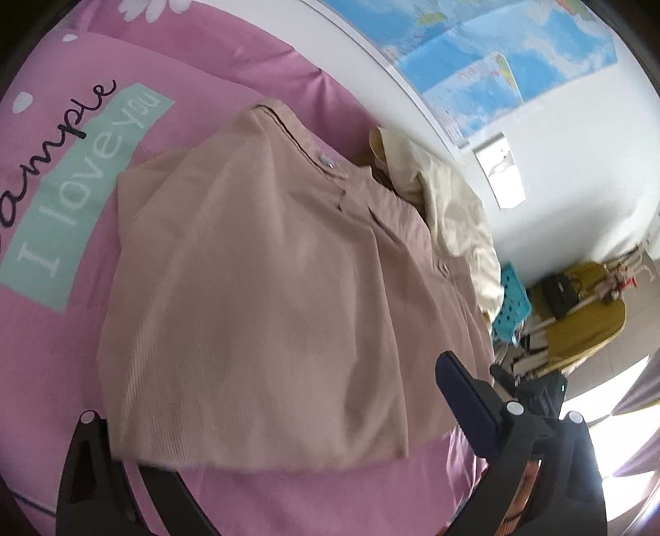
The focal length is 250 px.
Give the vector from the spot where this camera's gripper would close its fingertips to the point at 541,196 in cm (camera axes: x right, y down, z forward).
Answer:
(62.6, -29.0, 39.9)

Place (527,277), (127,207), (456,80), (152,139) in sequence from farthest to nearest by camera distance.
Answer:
(527,277)
(456,80)
(152,139)
(127,207)

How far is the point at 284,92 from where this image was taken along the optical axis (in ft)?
0.957

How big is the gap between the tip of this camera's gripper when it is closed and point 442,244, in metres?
0.333

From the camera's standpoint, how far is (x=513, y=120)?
1.085ft

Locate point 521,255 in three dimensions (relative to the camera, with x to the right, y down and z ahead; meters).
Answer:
(0.740, -0.107, 0.785)

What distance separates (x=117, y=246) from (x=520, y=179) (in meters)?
0.740

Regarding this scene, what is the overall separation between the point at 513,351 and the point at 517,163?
3.421 ft

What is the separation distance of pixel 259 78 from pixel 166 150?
0.238 metres

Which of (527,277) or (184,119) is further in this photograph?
(527,277)

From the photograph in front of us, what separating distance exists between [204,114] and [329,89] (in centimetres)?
21.9

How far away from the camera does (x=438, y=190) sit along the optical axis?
361mm

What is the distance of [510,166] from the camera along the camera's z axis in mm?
431

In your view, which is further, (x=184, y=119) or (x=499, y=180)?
(x=499, y=180)

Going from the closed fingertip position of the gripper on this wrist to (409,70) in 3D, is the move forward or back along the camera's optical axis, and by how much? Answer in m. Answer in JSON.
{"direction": "forward", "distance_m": 0.152}

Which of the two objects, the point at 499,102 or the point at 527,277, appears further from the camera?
the point at 527,277

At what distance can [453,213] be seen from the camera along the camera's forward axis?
1.339 ft

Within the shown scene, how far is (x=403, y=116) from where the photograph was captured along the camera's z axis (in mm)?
359

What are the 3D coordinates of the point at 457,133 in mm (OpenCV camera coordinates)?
(240, -283, 380)

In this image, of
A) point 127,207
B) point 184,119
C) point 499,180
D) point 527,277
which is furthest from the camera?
point 527,277

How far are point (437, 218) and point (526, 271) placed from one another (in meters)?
0.894

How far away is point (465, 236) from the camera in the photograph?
415mm

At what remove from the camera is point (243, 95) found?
225mm

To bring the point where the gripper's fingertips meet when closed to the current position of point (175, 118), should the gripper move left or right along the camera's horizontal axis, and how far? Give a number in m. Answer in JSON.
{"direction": "left", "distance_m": 0.128}

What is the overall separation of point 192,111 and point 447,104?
401mm

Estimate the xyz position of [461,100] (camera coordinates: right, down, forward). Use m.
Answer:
(0.229, -0.321, 0.318)

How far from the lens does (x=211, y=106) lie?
0.184m
